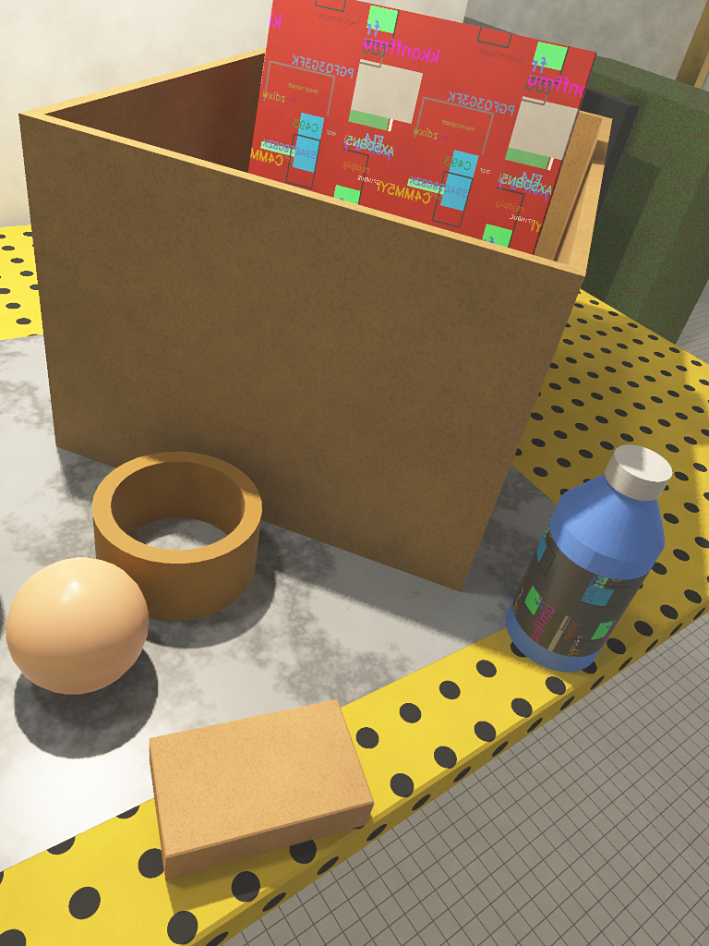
deeper object, the bottle at <591, 562> vs the box at <417, 115>: the box
Euclidean the bottle at <591, 562>–the spot at pixel <646, 236>: 88 in
the spot at pixel <225, 437> depth value: 18 in
depth reading for the spot at pixel <229, 526>: 18 in
